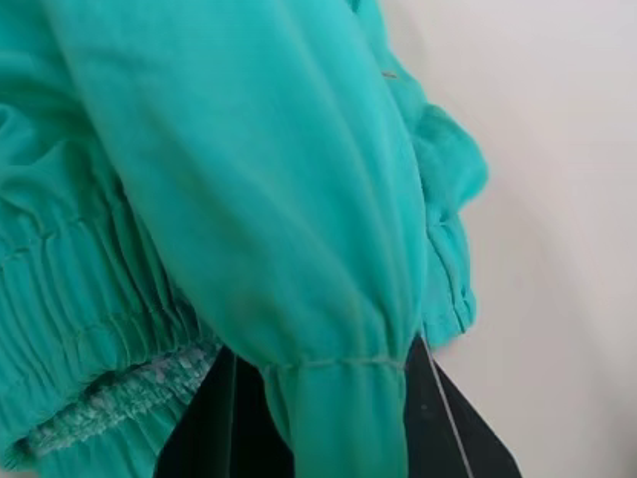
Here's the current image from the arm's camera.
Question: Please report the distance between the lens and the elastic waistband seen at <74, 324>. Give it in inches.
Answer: 3.7 in

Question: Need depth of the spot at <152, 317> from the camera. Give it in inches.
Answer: 3.7 in

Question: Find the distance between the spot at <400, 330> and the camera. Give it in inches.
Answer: 2.5 in

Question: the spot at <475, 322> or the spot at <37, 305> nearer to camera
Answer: the spot at <37, 305>

